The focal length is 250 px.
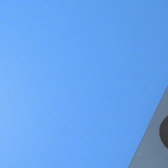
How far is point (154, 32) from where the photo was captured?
0.405m

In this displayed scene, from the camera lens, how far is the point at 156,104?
0.362m

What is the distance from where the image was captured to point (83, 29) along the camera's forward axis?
1.245ft

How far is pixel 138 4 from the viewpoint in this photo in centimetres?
41.7
